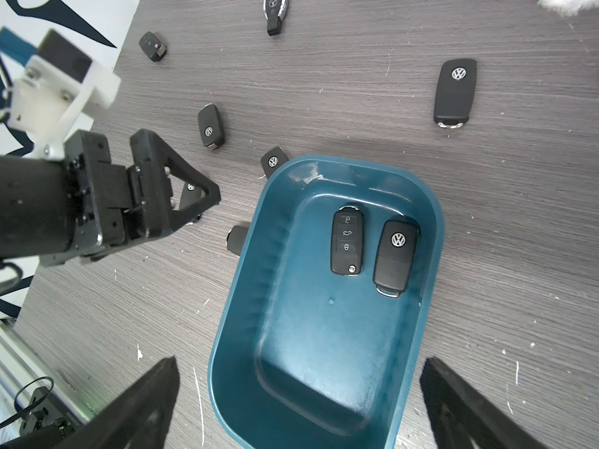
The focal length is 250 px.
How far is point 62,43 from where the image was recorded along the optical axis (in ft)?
0.557

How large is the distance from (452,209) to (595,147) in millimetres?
122

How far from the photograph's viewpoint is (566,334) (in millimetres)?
195

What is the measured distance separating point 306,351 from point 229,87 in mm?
375

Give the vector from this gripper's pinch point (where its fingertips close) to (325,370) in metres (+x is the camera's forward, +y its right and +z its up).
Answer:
(0.164, 0.024, -0.091)

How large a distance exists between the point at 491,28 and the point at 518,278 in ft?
0.809

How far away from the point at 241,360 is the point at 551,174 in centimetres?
34.0

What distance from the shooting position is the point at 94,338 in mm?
411

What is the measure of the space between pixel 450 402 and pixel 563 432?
0.708 ft

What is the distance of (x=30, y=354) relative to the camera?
0.465 meters

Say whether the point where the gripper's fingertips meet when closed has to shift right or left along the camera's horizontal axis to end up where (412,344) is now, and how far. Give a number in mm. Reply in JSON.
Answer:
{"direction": "right", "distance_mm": 76}

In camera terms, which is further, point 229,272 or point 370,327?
point 229,272

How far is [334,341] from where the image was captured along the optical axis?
0.859 ft

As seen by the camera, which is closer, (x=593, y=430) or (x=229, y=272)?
(x=593, y=430)

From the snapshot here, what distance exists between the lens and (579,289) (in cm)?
19.7

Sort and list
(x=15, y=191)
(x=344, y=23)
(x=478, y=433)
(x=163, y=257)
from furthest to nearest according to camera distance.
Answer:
(x=163, y=257) → (x=344, y=23) → (x=15, y=191) → (x=478, y=433)

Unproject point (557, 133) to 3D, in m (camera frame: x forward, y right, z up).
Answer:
(0.223, 0.237, 0.078)

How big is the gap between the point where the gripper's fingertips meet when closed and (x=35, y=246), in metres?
0.164

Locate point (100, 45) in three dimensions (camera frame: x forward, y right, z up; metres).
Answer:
(0.538, -0.413, 0.348)

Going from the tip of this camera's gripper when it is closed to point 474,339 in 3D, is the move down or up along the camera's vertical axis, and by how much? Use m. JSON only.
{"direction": "down", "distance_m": 0.044}

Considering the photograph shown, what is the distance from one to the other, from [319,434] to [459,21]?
1.430ft

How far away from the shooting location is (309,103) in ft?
1.108

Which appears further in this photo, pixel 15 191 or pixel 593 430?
pixel 593 430

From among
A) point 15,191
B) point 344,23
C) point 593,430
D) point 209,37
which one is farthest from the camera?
point 209,37

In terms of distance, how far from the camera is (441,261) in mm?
241

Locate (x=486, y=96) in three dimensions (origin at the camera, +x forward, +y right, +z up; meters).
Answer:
(0.253, 0.194, 0.123)

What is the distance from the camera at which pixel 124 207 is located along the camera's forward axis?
0.162 meters
